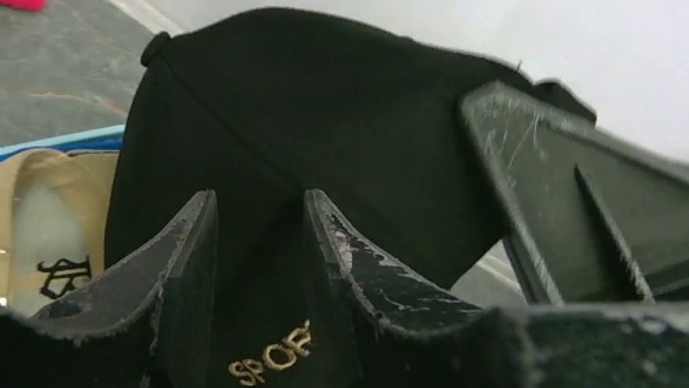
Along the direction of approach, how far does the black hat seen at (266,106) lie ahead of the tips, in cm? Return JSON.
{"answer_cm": 3.1}
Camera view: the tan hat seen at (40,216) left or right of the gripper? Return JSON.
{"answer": "left"}
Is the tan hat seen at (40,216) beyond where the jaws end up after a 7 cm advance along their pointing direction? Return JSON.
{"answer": true}
